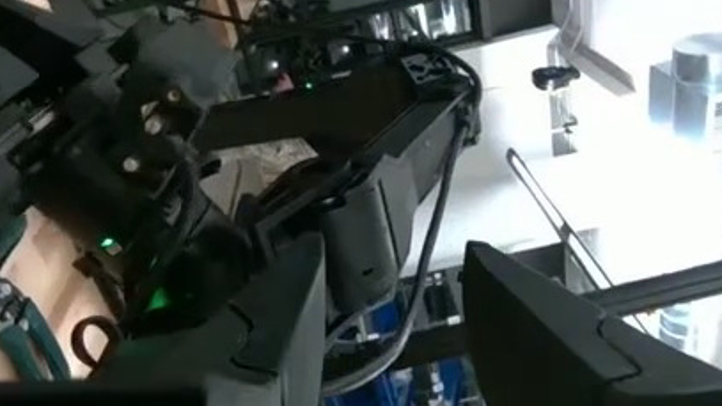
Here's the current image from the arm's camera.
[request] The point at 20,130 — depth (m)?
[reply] 0.210 m
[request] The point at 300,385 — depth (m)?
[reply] 0.077 m
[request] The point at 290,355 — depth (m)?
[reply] 0.069 m
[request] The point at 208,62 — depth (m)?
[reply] 0.231 m
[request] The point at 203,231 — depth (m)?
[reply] 0.242 m
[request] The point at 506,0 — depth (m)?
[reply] 5.614 m
